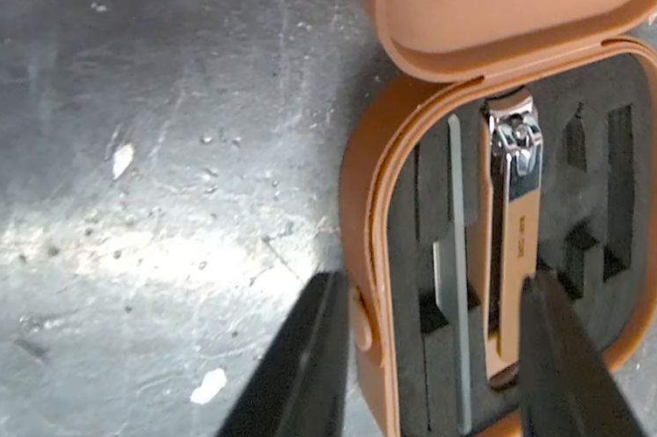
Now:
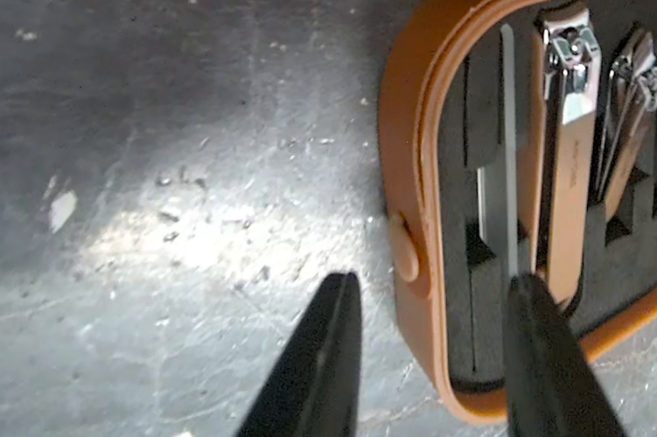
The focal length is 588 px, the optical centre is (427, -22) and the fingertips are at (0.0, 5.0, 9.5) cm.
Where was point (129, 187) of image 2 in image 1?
[177, 143]
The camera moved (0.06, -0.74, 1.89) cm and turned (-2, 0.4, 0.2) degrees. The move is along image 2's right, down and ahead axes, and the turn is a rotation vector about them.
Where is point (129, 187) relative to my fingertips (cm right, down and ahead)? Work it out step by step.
Same point in image 1: (177, 143)
Lens distortion: small
Without the rotation = (177, 143) rotated by (2, -0.4, -0.2) degrees = (175, 122)
Parallax in y = 122 − 187 = -65 px
Pixels from centre = 122 − (-22) = 144 px
Depth = (focal length × move down − pixels from centre × move ahead) / parallax = (588 × (-0.74) − 144 × 1.89) / (-65) = (-435.12 − 272.16) / (-65) = -707.28 / (-65) = 10.9 cm
Right of the camera ≈ -5.5 cm
Down from the camera ≈ 3.6 cm
From the fingertips = (right, down, depth) − fingertips = (-5.5, 3.6, 10.9) − (0.0, 5.0, 9.5) = (-5.5, -1.4, 1.4) cm
Between the fingers? no
